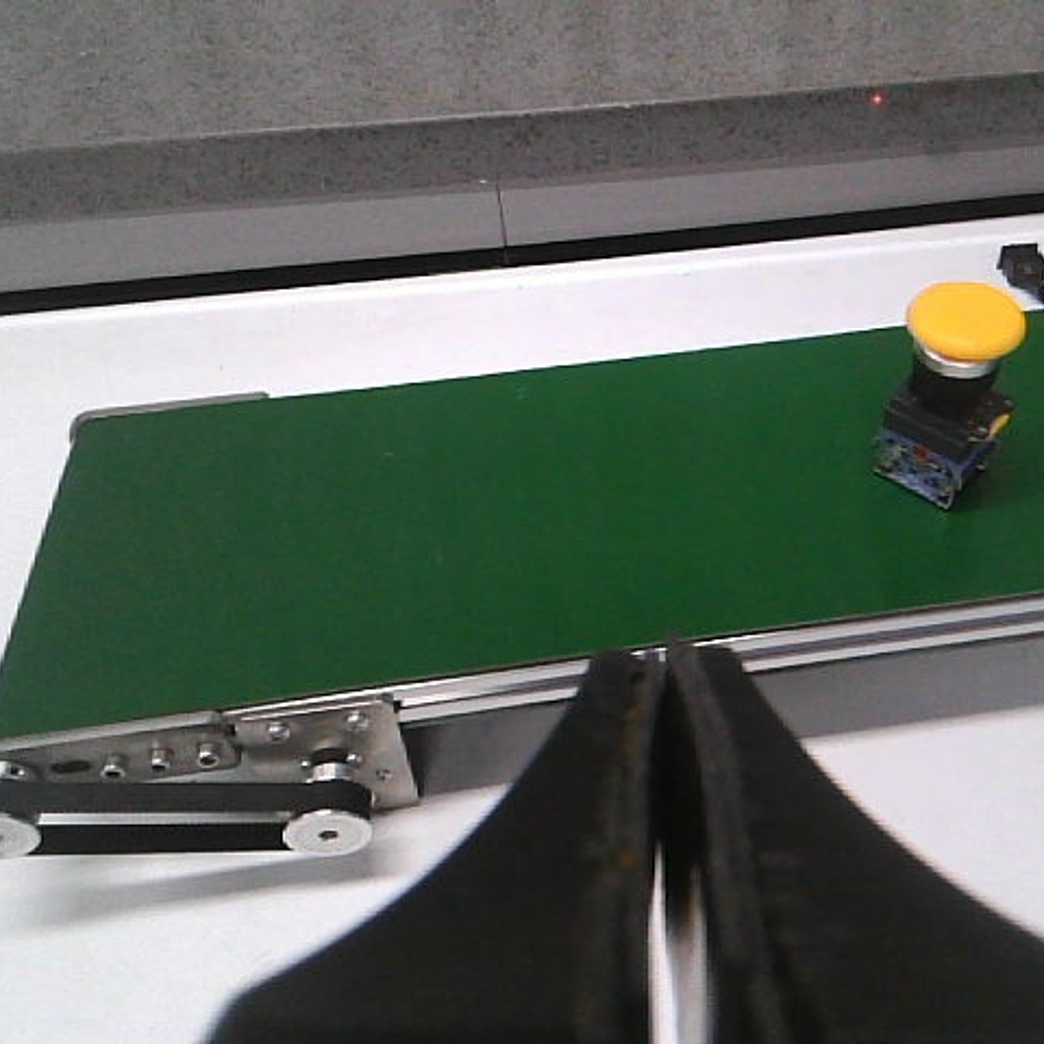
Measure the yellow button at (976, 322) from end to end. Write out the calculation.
Real span ≈ 3.6 cm
Opposite edges: (908, 322), (1025, 322)
Span in the image = 1025 - 908 = 117 px
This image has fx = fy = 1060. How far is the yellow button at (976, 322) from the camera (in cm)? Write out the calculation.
Distance = focal length · real span / span in the image = 1060 · 3.6 / 117 = 32.6 cm
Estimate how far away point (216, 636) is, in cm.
35.7
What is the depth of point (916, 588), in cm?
36.3
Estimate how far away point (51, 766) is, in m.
0.332
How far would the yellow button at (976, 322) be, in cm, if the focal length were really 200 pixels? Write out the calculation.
Distance = focal length · real span / span in the image = 200 · 3.6 / 117 = 6.2 cm
